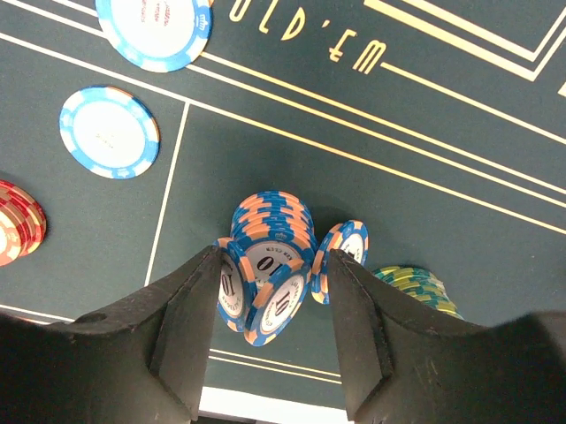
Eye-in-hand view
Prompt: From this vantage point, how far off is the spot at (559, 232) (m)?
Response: I'd say 0.183 m.

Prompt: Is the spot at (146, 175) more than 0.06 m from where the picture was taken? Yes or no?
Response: Yes.

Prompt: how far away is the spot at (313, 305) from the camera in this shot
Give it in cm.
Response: Approximately 20.5 cm.

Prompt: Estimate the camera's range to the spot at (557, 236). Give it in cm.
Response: 18.4 cm, roughly.

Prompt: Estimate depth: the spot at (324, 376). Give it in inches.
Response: Maybe 9.6 in.

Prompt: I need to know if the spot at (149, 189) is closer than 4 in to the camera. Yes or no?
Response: No.

